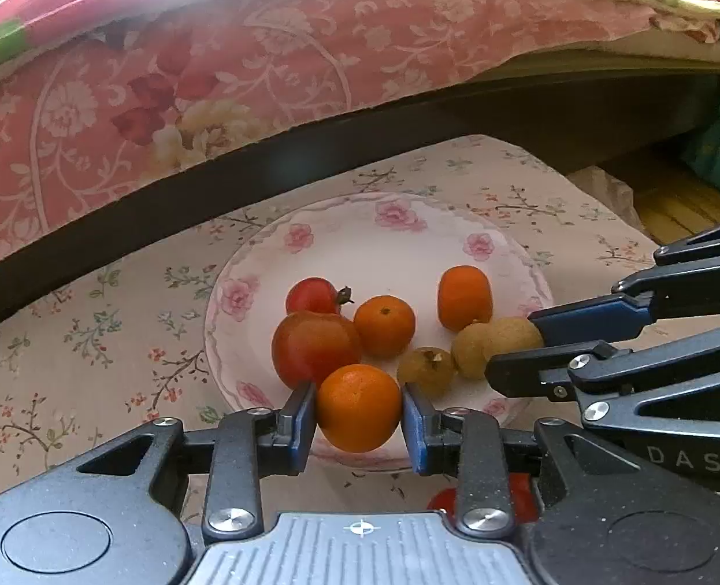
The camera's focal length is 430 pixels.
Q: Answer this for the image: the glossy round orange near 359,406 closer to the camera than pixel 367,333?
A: Yes
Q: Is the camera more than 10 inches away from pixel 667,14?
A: Yes
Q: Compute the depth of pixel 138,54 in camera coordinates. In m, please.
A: Approx. 0.234 metres
